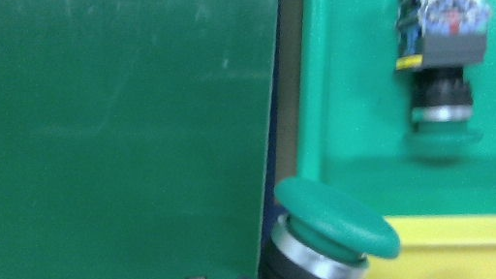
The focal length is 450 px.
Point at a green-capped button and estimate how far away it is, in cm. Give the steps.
Position in the image: (332, 223)
Endpoints: (275, 190), (392, 257)
Apparent span = sqrt((392 - 275)^2 + (257 - 190)^2) = 135 px
True span: about 4.0 cm
Depth = focal length * true span / apparent span = 450 * 4.0 / 135 = 13.3 cm
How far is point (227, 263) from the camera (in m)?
0.179
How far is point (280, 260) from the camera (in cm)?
13.2
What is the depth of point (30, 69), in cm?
16.3
